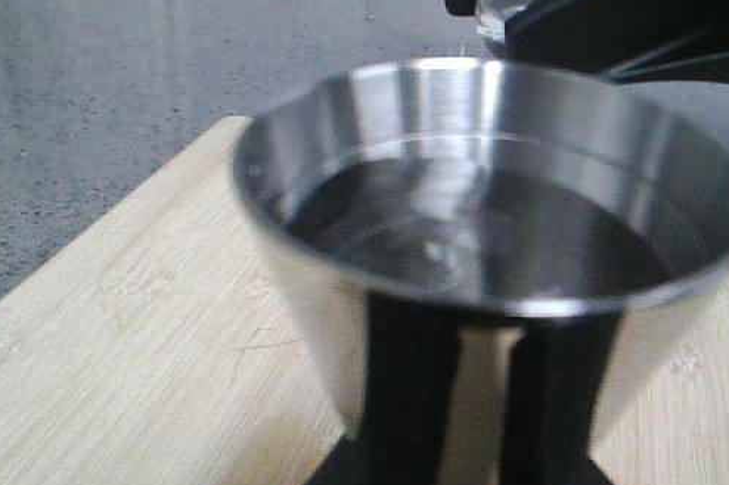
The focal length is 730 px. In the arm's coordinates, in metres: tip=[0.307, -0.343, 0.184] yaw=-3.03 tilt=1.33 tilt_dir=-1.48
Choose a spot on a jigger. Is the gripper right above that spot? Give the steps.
Jigger: pixel (495, 238)
Where the gripper would land: (455, 448)
Error right in the image ≈ -0.002 m
Error up in the image ≈ -0.006 m, after correcting for the viewing angle (in raw pixels, the point is above the landing spot)
Image right, in the arm's axes = (cos(yaw), sin(yaw)) = (cos(-3.03), sin(-3.03)) = (-0.994, -0.111)
Image up, in the arm's axes = (-sin(yaw), cos(yaw)) = (0.111, -0.994)
Move = error right · image right + error up · image up = -0.002 · (-0.994, -0.111) + (-0.006) · (0.111, -0.994) = (0.001, 0.006) m
Goal = tip + move = (0.307, -0.343) + (0.001, 0.006) = (0.308, -0.337) m
Distance to move = √(0.001² + 0.006²) = 0.006 m
Lined up (within 0.02 m)? 0.006 < 0.02, so yes
